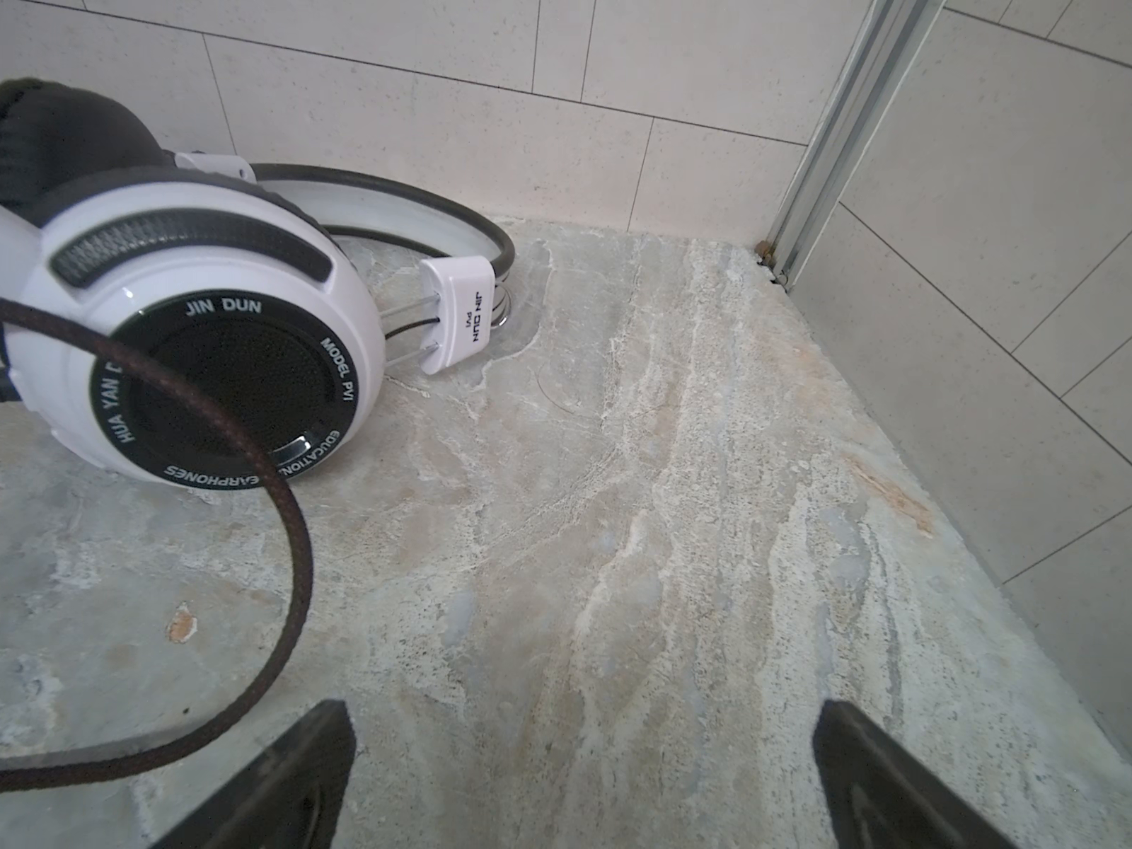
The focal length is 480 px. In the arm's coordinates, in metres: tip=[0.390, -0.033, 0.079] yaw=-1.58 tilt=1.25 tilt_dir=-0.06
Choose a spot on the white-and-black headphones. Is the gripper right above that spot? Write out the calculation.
White-and-black headphones: at (181, 252)
Where the gripper would land: (535, 808)
Error right in the image ≈ -0.111 m
Error up in the image ≈ 0.097 m
Image right, in the arm's axes = (cos(yaw), sin(yaw)) = (cos(-1.58), sin(-1.58)) = (-0.009, -1.000)
Image up, in the arm's axes = (-sin(yaw), cos(yaw)) = (1.000, -0.009)
Move = error right × image right + error up × image up = -0.111 × (-0.009, -1.000) + 0.097 × (1.000, -0.009) = (0.098, 0.110) m
Target = tip + move = (0.390, -0.033) + (0.098, 0.110) = (0.488, 0.077) m
Length of the move = √(0.098² + 0.110²) = 0.147 m
Lined up (within 0.02 m)? 0.147 ≥ 0.02, so no
